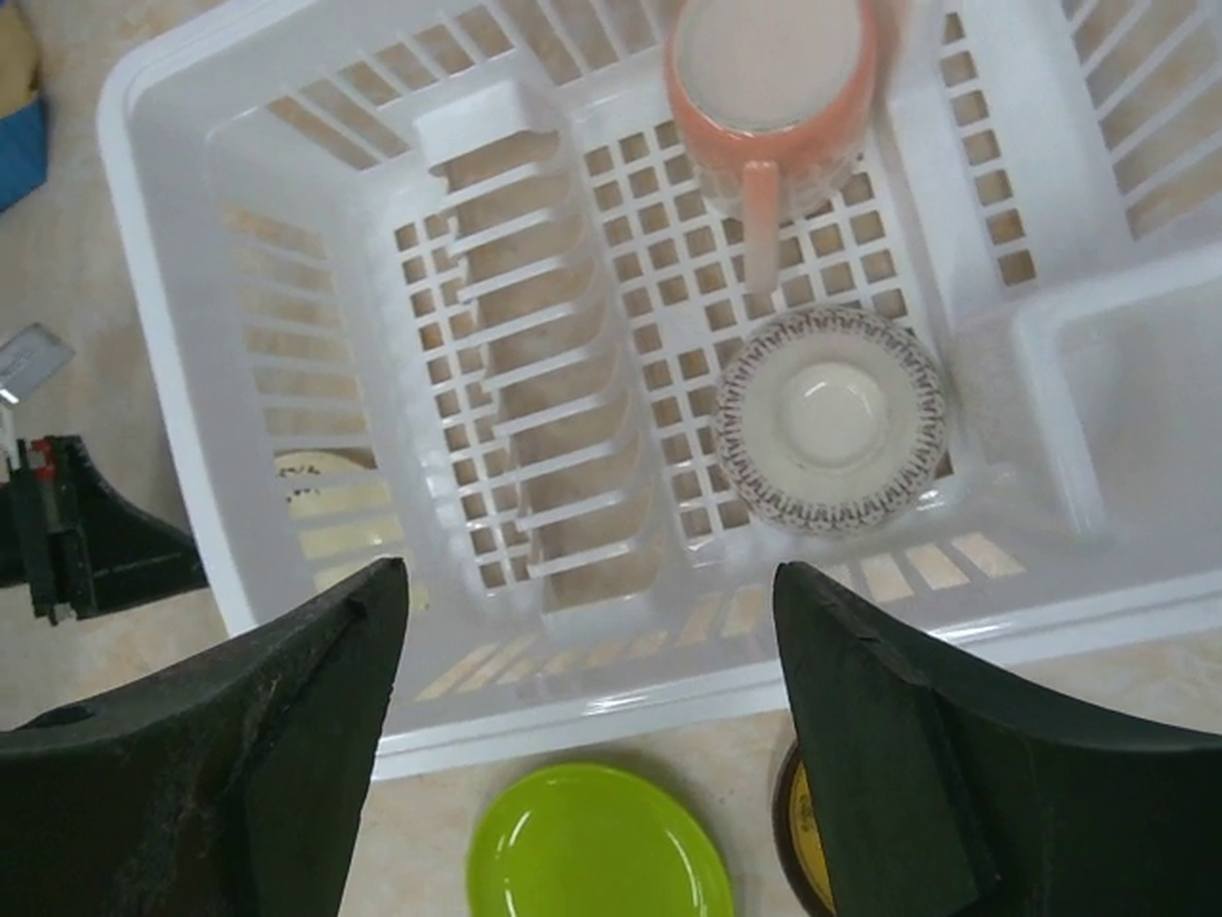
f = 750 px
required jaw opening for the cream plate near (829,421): 0.103 metres
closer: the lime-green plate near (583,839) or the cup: the cup
